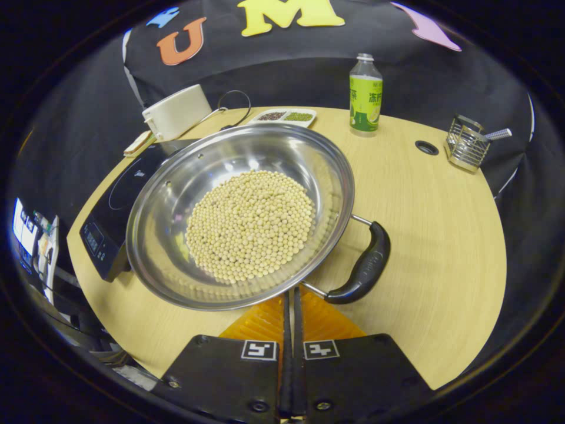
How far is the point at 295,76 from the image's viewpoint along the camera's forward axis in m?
0.497

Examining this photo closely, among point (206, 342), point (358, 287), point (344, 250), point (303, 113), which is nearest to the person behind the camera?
point (206, 342)

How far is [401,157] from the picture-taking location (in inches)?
11.39

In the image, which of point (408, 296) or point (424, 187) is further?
point (424, 187)

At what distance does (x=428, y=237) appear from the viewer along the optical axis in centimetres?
18.7

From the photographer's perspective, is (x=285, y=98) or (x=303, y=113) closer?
(x=303, y=113)

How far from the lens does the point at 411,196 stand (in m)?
0.233

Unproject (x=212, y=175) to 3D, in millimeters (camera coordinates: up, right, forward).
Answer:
(60, -102, 260)

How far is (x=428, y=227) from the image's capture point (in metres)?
0.196

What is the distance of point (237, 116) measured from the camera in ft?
1.732

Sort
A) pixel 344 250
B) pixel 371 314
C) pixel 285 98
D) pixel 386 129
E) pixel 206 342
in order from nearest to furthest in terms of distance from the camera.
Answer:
1. pixel 206 342
2. pixel 371 314
3. pixel 344 250
4. pixel 386 129
5. pixel 285 98

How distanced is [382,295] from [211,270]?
188mm

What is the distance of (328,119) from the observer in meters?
0.421

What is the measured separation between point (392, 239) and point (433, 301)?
0.104m

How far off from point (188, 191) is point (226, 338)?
23.4 cm

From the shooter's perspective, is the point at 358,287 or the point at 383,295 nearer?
the point at 358,287

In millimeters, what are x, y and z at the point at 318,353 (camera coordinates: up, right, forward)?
(-68, 15, 58)

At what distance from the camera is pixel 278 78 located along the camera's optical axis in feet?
1.695

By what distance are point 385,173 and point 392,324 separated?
0.250 m

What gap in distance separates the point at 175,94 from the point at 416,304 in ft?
2.580

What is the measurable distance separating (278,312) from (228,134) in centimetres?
25.6

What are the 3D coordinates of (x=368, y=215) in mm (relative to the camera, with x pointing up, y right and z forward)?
(-5, 112, 228)

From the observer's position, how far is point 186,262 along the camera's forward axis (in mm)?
194
